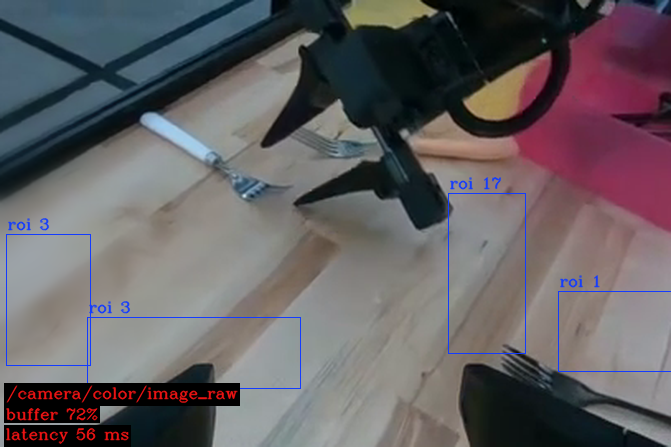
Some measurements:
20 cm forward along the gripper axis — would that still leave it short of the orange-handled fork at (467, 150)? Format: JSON {"result": true}
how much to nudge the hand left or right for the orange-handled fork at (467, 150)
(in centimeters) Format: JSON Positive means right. {"right_cm": 14.3}
